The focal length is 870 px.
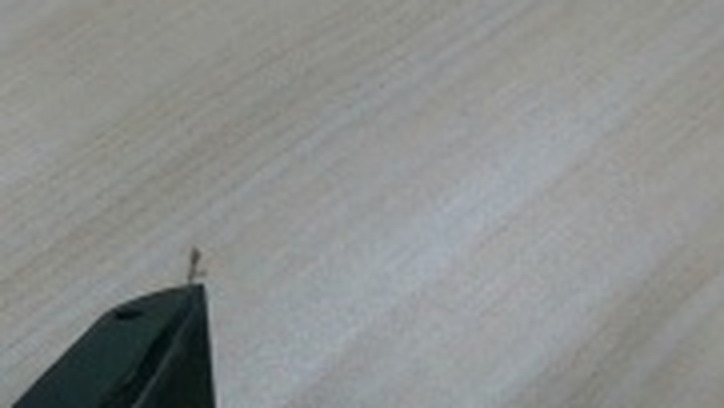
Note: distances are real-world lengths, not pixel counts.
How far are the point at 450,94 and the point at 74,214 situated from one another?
2.48 inches

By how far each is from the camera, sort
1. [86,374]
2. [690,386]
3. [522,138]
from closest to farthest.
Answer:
[86,374]
[690,386]
[522,138]

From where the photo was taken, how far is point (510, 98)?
14.7 cm

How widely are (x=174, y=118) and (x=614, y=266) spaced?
0.244ft

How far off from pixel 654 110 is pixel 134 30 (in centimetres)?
9.0

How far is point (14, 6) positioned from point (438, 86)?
2.93 inches

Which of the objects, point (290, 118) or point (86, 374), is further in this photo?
point (290, 118)

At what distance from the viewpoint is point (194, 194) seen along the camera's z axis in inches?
5.45

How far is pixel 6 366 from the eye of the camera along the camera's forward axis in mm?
125

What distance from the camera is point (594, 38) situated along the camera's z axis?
15.3 cm

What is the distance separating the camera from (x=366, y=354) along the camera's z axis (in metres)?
0.125

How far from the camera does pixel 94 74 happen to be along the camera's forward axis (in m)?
0.150

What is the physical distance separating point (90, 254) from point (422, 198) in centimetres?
5.1

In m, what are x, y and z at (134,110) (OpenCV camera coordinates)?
(-0.037, -0.015, 0.146)

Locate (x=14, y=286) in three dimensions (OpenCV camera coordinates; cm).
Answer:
(-5.1, 1.2, 13.1)

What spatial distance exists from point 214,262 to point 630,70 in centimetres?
7.7

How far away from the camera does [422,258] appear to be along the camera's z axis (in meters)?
0.132

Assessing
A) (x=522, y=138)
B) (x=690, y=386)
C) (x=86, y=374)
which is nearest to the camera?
(x=86, y=374)

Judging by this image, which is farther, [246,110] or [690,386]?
[246,110]

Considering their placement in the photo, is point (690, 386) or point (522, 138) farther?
point (522, 138)

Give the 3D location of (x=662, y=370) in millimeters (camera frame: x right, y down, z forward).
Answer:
(44, 24, 123)

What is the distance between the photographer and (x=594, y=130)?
14.4 centimetres

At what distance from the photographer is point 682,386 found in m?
0.121
